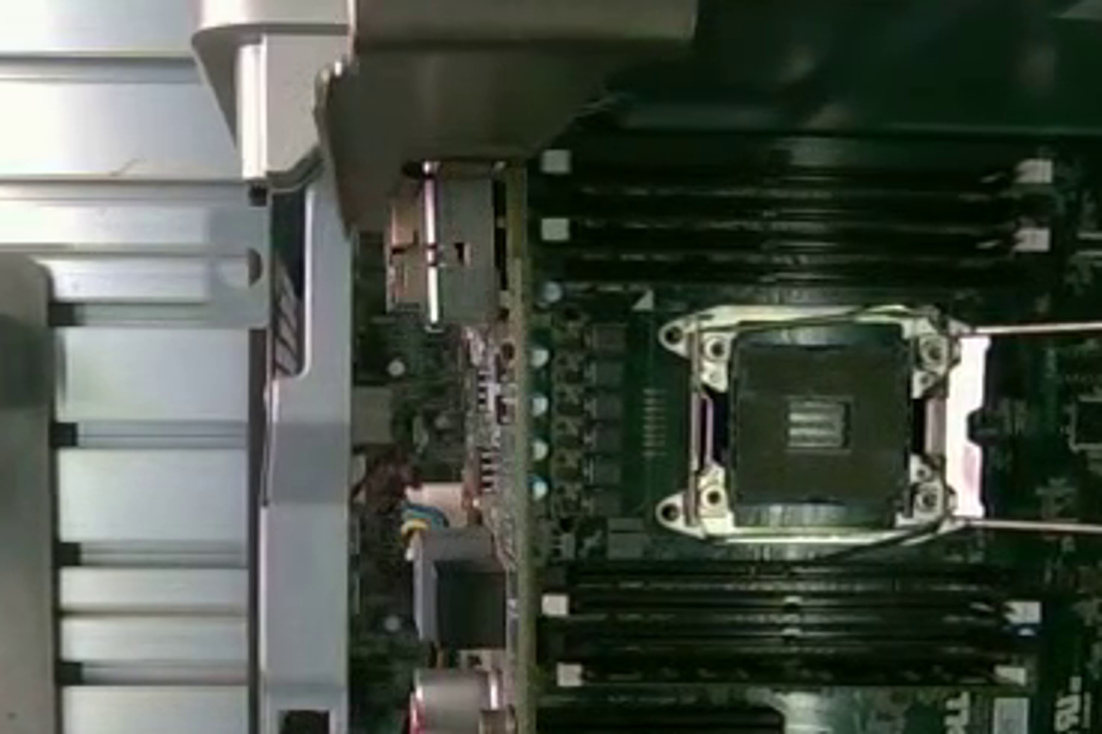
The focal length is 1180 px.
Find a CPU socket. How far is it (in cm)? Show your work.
Position in the image: (819, 420)
Endpoints: (693, 423), (944, 423)
Apparent size = 944 - 693 = 251 px
Actual size ≈ 7.9 cm
Distance = focal length * actual size / apparent size = 1180 * 7.9 / 251 = 37.1 cm
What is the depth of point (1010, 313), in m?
0.373
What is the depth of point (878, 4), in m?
0.239
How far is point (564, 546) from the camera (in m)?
0.376
